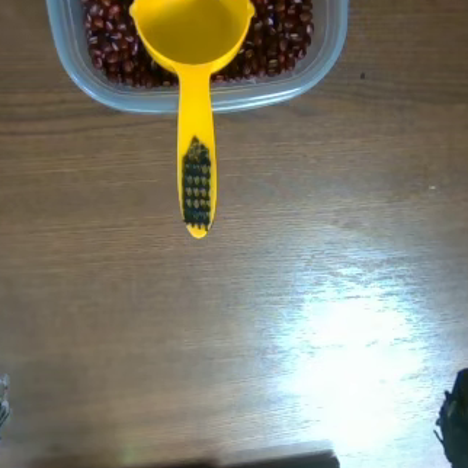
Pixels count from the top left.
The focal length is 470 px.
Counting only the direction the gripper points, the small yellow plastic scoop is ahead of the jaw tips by 228 mm.
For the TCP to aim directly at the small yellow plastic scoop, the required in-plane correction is 23 mm left and 68 mm up.
